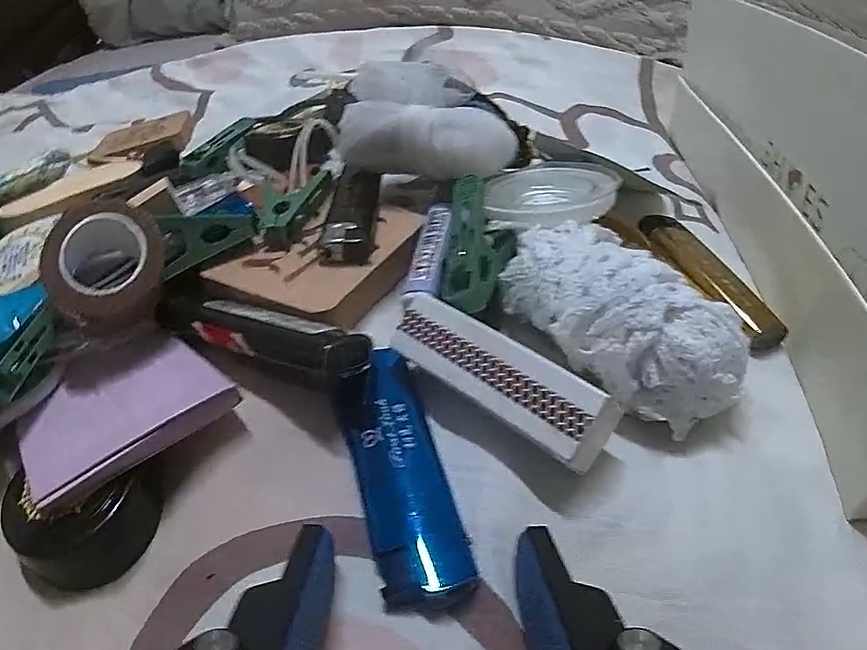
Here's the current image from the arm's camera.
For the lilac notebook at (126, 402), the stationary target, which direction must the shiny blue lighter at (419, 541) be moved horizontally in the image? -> Left.
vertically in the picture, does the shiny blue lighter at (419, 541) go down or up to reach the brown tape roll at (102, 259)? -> Up.
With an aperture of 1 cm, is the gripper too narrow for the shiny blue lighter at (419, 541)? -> Yes.
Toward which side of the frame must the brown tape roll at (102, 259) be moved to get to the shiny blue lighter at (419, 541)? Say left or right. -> Right.
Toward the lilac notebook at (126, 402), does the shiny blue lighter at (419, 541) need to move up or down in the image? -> Up.
